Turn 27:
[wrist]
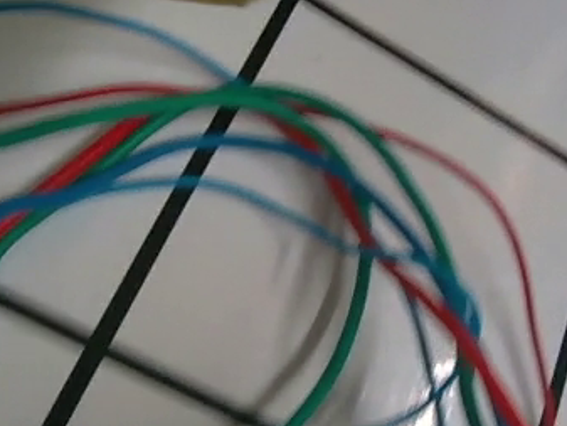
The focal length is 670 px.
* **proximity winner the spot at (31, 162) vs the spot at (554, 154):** the spot at (31, 162)
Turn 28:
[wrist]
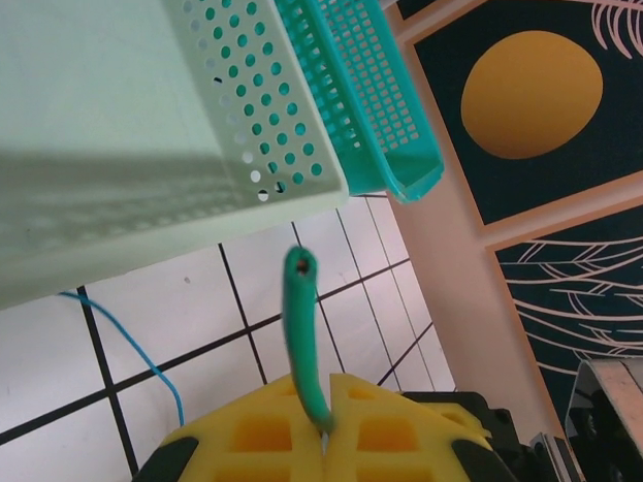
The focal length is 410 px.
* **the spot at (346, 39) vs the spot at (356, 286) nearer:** the spot at (356, 286)
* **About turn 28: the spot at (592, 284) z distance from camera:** 56.1cm
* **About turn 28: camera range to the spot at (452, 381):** 59.7cm
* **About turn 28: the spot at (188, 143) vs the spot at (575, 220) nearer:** the spot at (188, 143)
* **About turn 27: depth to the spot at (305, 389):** 13.8cm
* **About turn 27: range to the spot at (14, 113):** 14.0cm
